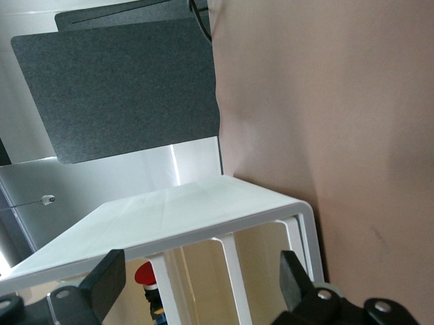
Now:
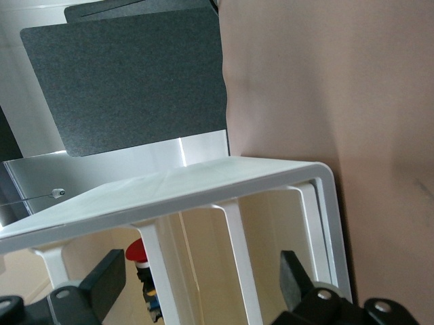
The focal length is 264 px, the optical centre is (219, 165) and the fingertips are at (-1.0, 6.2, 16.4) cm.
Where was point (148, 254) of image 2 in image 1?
[158, 281]
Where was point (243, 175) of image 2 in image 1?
[238, 210]
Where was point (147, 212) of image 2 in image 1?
[157, 246]
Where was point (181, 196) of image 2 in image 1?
[186, 231]
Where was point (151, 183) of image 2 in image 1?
[154, 210]
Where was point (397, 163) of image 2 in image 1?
[358, 208]
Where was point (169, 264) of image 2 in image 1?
[174, 287]
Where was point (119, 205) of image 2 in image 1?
[130, 239]
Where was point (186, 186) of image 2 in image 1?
[188, 218]
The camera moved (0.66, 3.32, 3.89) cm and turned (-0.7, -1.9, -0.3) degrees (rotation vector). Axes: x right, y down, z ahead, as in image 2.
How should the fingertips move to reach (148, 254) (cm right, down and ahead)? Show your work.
Same point in image 1: (158, 281)
Lens distortion: small
Without the rotation = (158, 281) rotated by (0.7, 1.9, 0.3) degrees = (167, 276)
Parallax in y = 276 - 254 = 22 px
Pixels from centre = 276 - 165 = 111 px
Depth = (focal length * move down - pixels from centre * move ahead) / parallax = (264 * 3.32 - 111 * 3.89) / 22 = (876.48 - 431.79) / 22 = 444.69 / 22 = 20.2 cm
Right of the camera = (x - centre x) * depth / focal length = (148 - 219) * 20.2 / 264 = -5.4 cm
Down from the camera = (y - centre y) * depth / focal length = (254 - 165) * 20.2 / 264 = 6.8 cm
Offset = (right, down, depth) - fingertips = (-5.4, 6.8, 20.2) - (-1.0, 6.2, 16.4) = (-4.4, 0.6, 3.8) cm
Would closing now pinch that exact spot? no
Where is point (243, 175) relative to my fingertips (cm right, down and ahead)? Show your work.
Same point in image 1: (238, 210)
Lens distortion: small
Without the rotation = (238, 210) rotated by (0.7, 1.9, 0.3) degrees = (247, 207)
Parallax in y = 207 - 175 = 32 px
Pixels from centre = 207 - 165 = 42 px
Depth = (focal length * move down - pixels from centre * move ahead) / parallax = (264 * 3.32 - 42 * 3.89) / 32 = (876.48 - 163.38) / 32 = 713.1 / 32 = 22.3 cm
Right of the camera = (x - centre x) * depth / focal length = (243 - 219) * 22.3 / 264 = 2.0 cm
Down from the camera = (y - centre y) * depth / focal length = (175 - 165) * 22.3 / 264 = 0.8 cm
Offset = (right, down, depth) - fingertips = (2.0, 0.8, 22.3) - (-1.0, 6.2, 16.4) = (3.0, -5.4, 5.9) cm
Would closing now pinch that exact spot? no
